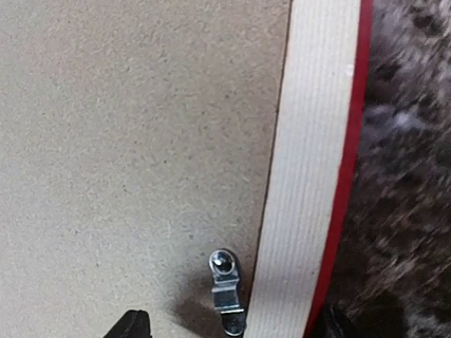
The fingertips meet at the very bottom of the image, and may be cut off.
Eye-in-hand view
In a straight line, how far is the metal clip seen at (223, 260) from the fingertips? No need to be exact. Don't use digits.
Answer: two centimetres
